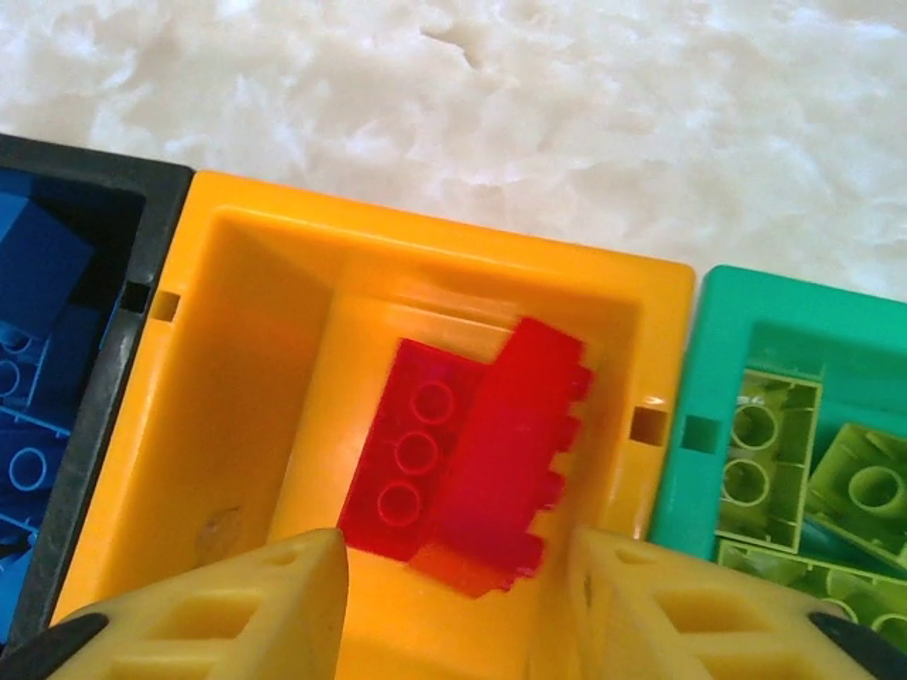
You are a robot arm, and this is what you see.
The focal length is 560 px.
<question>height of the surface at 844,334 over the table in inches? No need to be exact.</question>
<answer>3</answer>
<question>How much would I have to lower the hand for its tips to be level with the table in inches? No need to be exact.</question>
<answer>4</answer>
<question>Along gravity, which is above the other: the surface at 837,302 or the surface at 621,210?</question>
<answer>surface at 837,302</answer>
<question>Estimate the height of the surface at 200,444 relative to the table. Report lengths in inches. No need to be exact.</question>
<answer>2</answer>
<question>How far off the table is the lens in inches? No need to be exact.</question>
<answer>8</answer>
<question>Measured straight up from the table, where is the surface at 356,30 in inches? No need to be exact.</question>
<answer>0</answer>
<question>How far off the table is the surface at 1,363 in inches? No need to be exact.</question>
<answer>1</answer>
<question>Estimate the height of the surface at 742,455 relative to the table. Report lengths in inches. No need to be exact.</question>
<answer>1</answer>
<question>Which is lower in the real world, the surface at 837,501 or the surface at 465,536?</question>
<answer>surface at 837,501</answer>
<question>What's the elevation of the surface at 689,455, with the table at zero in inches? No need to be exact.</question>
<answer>3</answer>
